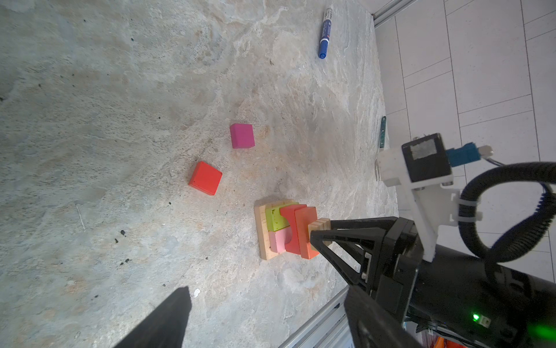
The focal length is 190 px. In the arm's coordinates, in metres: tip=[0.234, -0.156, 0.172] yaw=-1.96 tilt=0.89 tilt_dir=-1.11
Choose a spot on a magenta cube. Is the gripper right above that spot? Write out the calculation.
Magenta cube: pixel (240, 129)
Going straight down, the gripper lands at: (173, 253)
Gap right in the picture: about 0.071 m
Gap up in the picture: about 0.150 m
Picture right, in the arm's axes = (cos(yaw), sin(yaw)) = (cos(-1.96), sin(-1.96)) = (-0.379, -0.925)
Picture up, in the arm's axes = (-sin(yaw), cos(yaw)) = (0.925, -0.379)
Move = gap right * picture right + gap up * picture up = 0.071 * (-0.379, -0.925) + 0.150 * (0.925, -0.379) = (0.112, -0.123) m
New position = tip + move = (0.234, -0.156) + (0.112, -0.123) = (0.346, -0.279) m
Length of the move = sqrt(0.112^2 + (-0.123)^2) = 0.166 m
Lined up (within 0.02 m)? 0.166 >= 0.02, so no
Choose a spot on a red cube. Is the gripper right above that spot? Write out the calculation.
Red cube: pixel (205, 179)
Going straight down, the gripper lands at: (173, 253)
Gap right in the picture: about 0.027 m
Gap up in the picture: about 0.079 m
Picture right, in the arm's axes = (cos(yaw), sin(yaw)) = (cos(-1.96), sin(-1.96)) = (-0.379, -0.925)
Picture up, in the arm's axes = (-sin(yaw), cos(yaw)) = (0.925, -0.379)
Move = gap right * picture right + gap up * picture up = 0.027 * (-0.379, -0.925) + 0.079 * (0.925, -0.379) = (0.063, -0.055) m
New position = tip + move = (0.234, -0.156) + (0.063, -0.055) = (0.297, -0.211) m
Length of the move = sqrt(0.063^2 + (-0.055)^2) = 0.084 m
Lined up (within 0.02 m)? 0.084 >= 0.02, so no
